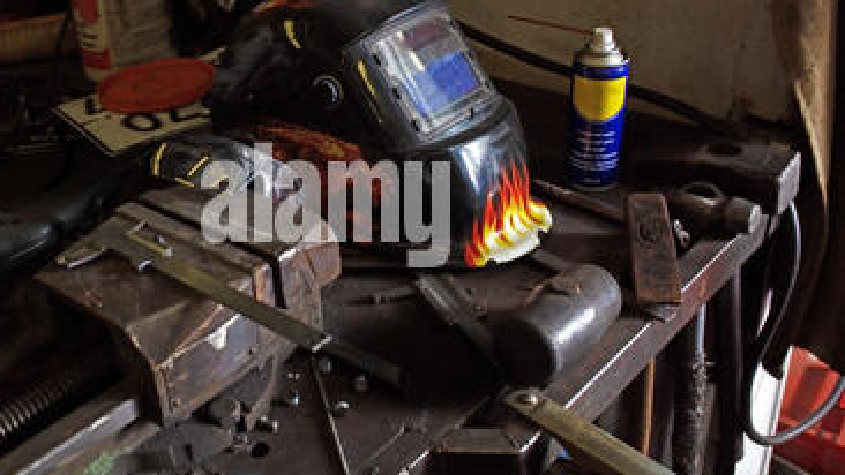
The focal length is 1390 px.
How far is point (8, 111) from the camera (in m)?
1.588
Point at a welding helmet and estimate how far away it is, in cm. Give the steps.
Location: (382, 104)
Edge pixels: (248, 17), (548, 215)
Size in pixels = √((548 − 248)² + (215 − 17)²) = 359 px
True size ≈ 31.1 cm
Distance = focal length × true size / size in pixels = 1390 × 31.1 / 359 = 120.4 cm
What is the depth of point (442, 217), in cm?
119.6
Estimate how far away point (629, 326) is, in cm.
113.3
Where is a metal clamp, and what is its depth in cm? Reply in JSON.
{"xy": [631, 471], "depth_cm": 97.1}
